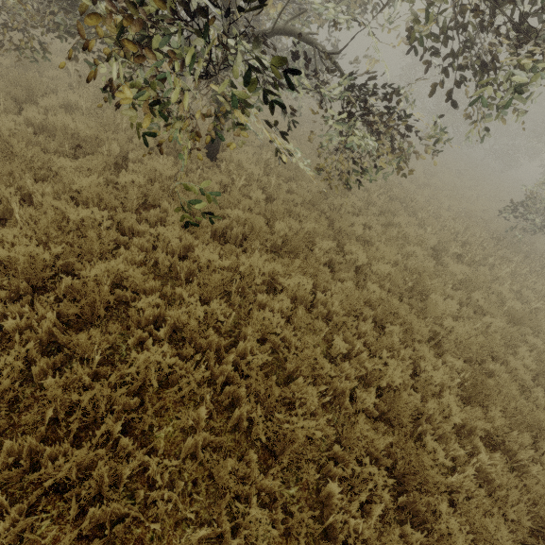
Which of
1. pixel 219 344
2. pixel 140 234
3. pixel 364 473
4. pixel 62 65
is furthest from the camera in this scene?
pixel 140 234

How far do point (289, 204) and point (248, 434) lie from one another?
6.41 meters

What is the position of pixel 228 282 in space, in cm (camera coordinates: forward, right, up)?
(526, -77, -19)

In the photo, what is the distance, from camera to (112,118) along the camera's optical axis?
7.75m

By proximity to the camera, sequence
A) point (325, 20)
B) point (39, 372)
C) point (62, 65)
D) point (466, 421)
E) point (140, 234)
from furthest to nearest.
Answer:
point (325, 20), point (140, 234), point (466, 421), point (39, 372), point (62, 65)

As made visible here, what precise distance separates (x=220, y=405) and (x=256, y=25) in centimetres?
964

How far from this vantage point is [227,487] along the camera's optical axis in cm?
325

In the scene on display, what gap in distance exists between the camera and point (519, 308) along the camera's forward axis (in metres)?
7.74

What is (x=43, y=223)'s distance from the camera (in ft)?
14.5

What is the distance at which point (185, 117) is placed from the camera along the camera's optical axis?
11.3ft

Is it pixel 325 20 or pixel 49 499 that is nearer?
pixel 49 499

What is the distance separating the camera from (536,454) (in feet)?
15.2

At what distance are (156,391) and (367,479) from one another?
110 inches

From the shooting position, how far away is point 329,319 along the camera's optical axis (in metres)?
5.91

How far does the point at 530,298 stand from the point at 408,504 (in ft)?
29.5

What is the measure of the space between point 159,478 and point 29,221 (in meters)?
4.08

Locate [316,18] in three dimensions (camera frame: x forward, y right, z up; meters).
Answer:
(8.26, 1.20, 6.83)

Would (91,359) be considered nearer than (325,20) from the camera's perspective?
Yes

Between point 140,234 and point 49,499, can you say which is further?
point 140,234

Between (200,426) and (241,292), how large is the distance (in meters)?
2.59

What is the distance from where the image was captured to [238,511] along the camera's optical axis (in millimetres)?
3131

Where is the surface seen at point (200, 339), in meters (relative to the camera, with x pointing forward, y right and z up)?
(4.24, -1.00, -0.94)

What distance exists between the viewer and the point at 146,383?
12.2 ft
